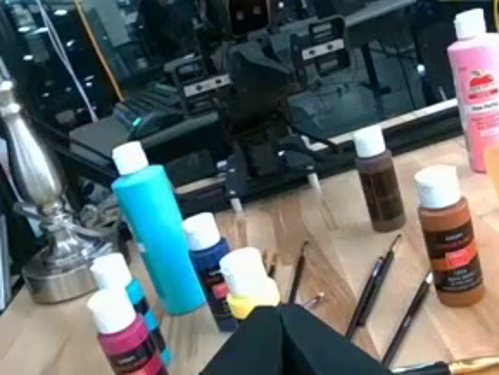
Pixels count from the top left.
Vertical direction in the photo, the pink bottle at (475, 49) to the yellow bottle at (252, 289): down.
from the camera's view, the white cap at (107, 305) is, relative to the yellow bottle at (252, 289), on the left.
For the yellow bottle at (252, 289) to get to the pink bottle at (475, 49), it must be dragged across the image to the right.
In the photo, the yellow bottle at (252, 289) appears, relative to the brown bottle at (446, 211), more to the left.
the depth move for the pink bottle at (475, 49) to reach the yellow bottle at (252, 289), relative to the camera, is closer
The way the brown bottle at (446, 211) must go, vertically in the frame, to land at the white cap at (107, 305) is down.
